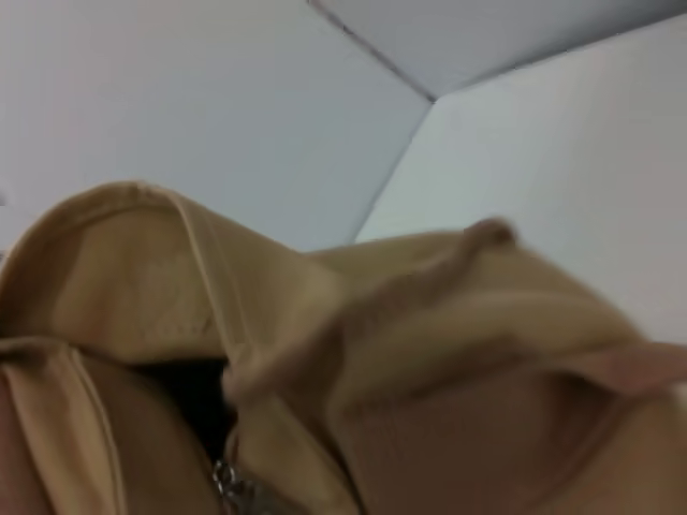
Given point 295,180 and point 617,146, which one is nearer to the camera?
point 617,146

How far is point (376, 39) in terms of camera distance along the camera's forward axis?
828 millimetres

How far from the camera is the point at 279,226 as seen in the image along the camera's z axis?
2.743 feet

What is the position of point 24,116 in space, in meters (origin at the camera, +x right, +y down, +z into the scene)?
(-0.358, -0.157, 0.719)

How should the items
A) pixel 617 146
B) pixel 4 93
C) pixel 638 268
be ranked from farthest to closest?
pixel 4 93, pixel 617 146, pixel 638 268

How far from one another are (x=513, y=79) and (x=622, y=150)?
0.825 feet

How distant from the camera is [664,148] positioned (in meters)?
0.455

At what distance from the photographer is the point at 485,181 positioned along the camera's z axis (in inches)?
25.49

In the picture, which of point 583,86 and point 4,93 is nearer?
point 583,86

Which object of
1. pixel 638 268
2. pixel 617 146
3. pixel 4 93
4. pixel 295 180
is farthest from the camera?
pixel 295 180

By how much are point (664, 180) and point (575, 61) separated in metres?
0.230

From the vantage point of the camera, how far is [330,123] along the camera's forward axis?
84.6 cm

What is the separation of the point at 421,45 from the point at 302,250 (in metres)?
0.295

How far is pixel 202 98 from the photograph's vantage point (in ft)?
2.578

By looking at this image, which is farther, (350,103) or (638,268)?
(350,103)

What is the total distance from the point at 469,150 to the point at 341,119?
20.7cm

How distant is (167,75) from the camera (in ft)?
2.523

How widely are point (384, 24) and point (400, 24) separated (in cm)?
2.5

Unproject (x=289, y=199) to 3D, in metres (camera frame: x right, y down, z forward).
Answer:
(-0.079, -0.078, 0.837)

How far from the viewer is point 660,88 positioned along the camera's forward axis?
0.494 metres

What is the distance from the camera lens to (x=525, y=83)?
27.00 inches

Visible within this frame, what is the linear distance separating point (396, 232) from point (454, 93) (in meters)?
0.214

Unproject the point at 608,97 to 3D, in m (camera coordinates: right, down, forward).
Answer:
(0.214, -0.135, 0.546)
